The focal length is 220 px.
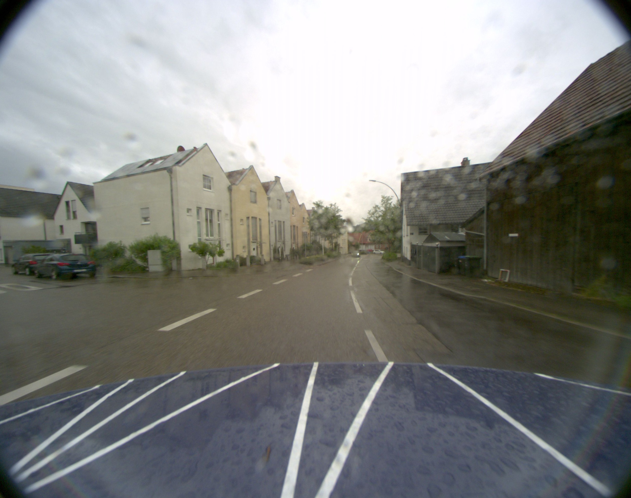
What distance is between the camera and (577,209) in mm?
6758

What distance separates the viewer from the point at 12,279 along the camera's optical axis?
13.6m

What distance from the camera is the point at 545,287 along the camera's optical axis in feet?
23.9

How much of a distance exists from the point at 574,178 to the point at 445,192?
46.4 feet

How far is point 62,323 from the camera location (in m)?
5.52

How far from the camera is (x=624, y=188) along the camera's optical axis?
18.4 ft

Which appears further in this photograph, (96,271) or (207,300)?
(96,271)

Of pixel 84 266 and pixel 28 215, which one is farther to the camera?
pixel 28 215

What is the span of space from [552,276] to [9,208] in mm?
50214

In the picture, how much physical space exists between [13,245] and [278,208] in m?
30.1

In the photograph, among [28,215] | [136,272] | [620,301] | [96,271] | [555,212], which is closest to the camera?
[620,301]

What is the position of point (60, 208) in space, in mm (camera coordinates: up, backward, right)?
(5414, -27613, -31896)

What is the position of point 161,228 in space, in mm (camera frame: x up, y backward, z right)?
(1696, -16545, -11613)

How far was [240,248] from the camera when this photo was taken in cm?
2104

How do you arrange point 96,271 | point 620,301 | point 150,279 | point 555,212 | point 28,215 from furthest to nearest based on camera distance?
1. point 28,215
2. point 96,271
3. point 150,279
4. point 555,212
5. point 620,301

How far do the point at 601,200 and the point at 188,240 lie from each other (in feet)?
66.7

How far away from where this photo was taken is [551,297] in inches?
284

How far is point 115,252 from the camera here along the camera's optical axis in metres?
16.4

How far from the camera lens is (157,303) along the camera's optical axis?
24.2ft

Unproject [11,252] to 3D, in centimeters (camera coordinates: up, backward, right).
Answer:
(-9, -2673, -3688)

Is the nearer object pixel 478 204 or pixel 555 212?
pixel 555 212

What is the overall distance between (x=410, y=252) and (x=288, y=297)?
589 inches

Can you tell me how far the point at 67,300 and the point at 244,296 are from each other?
6.32 meters
